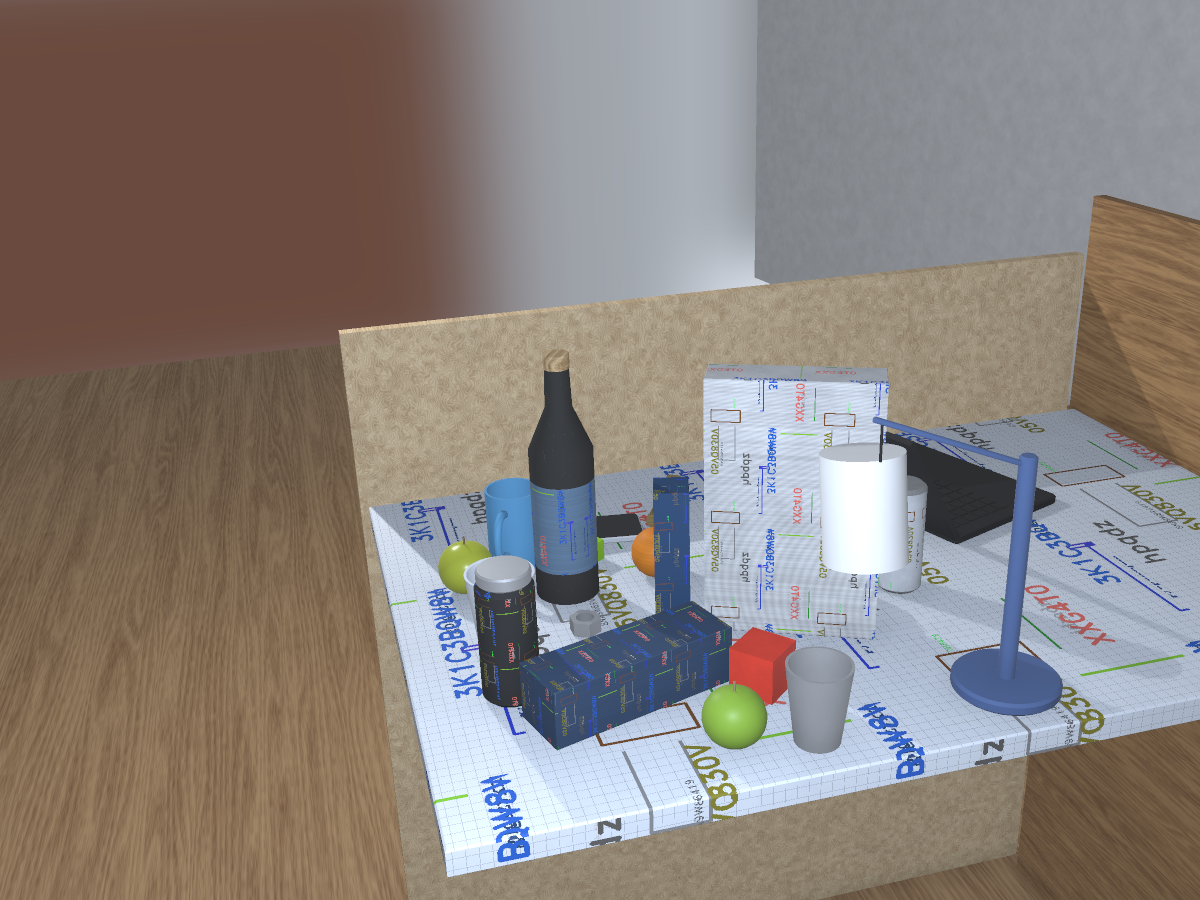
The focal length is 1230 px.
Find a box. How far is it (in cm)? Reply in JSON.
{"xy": [624, 673], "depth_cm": 120.7}
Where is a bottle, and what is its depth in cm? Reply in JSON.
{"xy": [562, 493], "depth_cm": 140.0}
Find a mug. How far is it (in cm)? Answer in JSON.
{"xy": [864, 508], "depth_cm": 114.3}
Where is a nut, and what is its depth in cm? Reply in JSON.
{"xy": [585, 623], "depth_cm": 138.0}
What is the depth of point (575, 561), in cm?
143.5
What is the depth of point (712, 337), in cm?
182.9
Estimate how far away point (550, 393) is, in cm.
138.1
